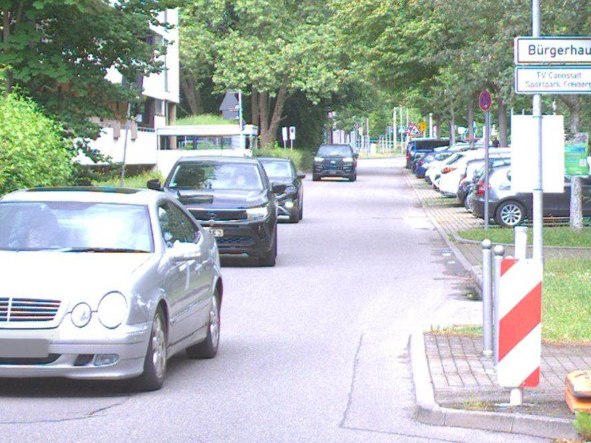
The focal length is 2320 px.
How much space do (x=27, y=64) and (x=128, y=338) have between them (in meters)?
22.0

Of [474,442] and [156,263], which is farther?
[156,263]

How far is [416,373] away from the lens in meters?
17.1

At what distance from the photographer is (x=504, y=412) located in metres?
13.3

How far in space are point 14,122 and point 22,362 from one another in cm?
1559

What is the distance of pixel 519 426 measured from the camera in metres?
13.2

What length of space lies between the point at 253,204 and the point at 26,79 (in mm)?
5070

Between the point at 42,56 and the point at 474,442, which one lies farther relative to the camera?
the point at 42,56

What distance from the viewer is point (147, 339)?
15.5 meters

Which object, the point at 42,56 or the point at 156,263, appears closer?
the point at 156,263

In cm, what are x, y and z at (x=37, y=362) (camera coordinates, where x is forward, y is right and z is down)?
(1553, -171, 93)

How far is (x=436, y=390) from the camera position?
15.6m

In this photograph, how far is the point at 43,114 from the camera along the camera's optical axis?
110 ft

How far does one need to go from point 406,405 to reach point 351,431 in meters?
1.26

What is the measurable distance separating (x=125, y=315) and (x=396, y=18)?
54.0m

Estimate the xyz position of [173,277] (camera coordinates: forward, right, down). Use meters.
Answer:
(16.04, -0.84, 0.38)

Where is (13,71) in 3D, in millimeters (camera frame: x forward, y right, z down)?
(36750, -4430, -2342)

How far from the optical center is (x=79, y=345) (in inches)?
608

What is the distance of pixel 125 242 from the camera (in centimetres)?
1878

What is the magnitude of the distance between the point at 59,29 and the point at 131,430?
83.6 ft

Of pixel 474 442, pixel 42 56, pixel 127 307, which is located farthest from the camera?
pixel 42 56

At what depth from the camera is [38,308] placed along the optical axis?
15.4 m

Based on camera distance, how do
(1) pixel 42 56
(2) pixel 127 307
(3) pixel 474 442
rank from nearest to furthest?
(3) pixel 474 442 → (2) pixel 127 307 → (1) pixel 42 56
